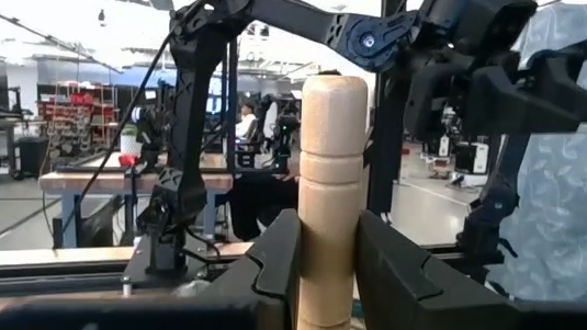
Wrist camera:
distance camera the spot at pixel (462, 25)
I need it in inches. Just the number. 13.4
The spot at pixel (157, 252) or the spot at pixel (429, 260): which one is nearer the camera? spot at pixel (429, 260)
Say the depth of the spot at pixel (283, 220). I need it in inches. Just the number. 3.8
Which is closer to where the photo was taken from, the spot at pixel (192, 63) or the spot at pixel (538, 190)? spot at pixel (192, 63)
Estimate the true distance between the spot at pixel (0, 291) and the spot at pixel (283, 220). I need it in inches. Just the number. 25.0
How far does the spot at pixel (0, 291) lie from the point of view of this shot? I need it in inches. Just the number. 20.7
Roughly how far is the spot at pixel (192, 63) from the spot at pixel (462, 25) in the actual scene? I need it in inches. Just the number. 13.6
